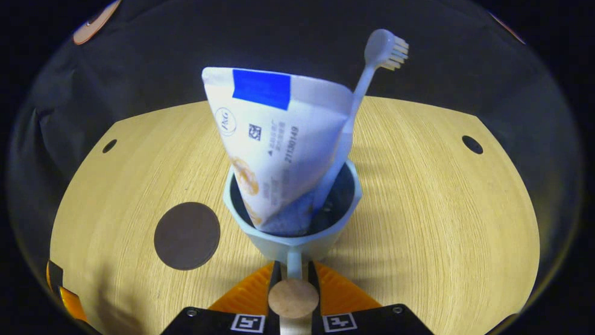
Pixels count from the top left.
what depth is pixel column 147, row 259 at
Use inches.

Close to 6.3 inches.

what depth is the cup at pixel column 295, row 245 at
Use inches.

Close to 3.9 inches.

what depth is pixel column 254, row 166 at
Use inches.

Close to 2.9 inches.

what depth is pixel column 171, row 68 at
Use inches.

Close to 12.0 inches.

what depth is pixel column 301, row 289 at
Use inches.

Close to 3.2 inches.

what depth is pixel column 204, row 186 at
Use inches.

Close to 9.3 inches.

